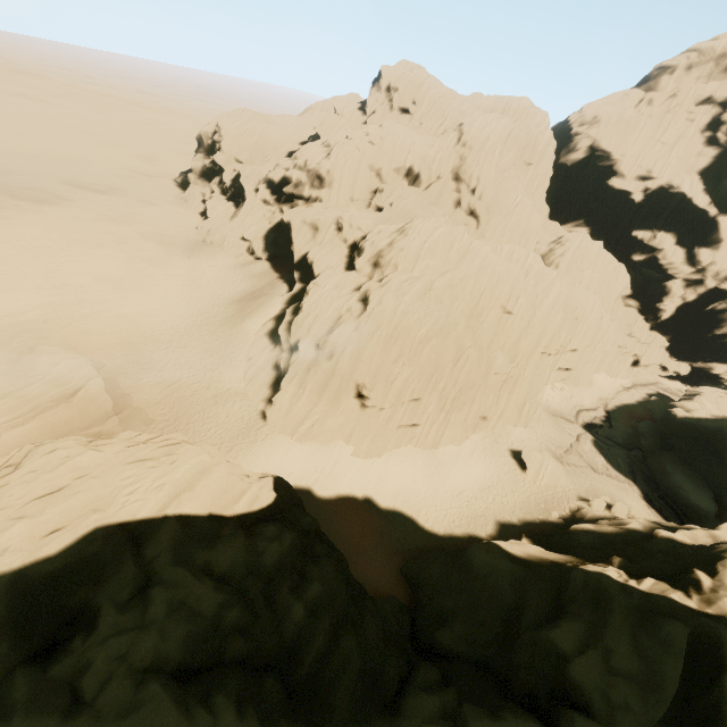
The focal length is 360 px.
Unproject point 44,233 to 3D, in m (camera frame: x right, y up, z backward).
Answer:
(-32.05, 13.08, -36.56)

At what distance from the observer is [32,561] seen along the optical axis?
8.98 metres

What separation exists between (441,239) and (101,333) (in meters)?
31.2

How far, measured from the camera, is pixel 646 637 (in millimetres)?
16625

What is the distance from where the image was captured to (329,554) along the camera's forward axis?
14.8m

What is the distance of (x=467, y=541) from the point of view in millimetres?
26656

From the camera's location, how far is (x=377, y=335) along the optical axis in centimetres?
2814

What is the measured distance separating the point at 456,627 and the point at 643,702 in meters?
7.93

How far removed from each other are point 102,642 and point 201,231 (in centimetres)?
5488

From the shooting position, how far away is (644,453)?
38656 mm

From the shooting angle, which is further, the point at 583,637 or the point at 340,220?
the point at 340,220

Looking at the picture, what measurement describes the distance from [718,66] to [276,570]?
81.5m

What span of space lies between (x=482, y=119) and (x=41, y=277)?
51892 mm

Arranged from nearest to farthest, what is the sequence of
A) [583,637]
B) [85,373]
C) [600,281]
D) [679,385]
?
[583,637]
[85,373]
[600,281]
[679,385]

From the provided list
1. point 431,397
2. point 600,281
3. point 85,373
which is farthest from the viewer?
point 600,281

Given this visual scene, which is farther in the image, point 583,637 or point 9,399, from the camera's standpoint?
point 9,399

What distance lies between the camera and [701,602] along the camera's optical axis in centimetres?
1734

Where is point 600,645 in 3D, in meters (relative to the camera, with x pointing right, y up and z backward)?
(10.77, -12.84, -16.53)

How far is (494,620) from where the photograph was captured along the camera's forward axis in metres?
19.2

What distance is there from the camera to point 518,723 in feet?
43.6

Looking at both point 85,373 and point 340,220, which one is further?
point 340,220

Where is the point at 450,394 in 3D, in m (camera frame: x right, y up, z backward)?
(7.52, -2.70, -31.44)

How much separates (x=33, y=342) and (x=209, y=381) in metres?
11.2
